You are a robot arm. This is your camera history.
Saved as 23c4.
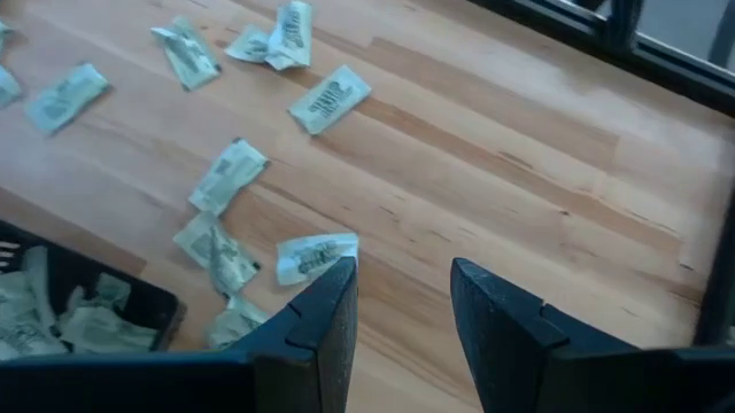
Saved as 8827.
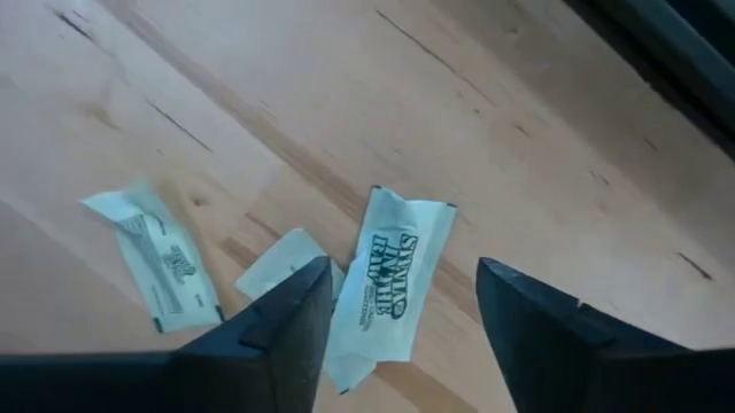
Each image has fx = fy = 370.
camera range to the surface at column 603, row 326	66 mm
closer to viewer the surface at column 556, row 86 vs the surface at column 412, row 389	the surface at column 556, row 86
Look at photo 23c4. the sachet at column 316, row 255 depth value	281 mm
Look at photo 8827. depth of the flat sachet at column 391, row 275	137 mm
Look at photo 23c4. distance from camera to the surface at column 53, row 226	280 mm
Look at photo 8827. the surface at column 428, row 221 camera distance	134 mm
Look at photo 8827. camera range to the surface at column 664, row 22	105 mm
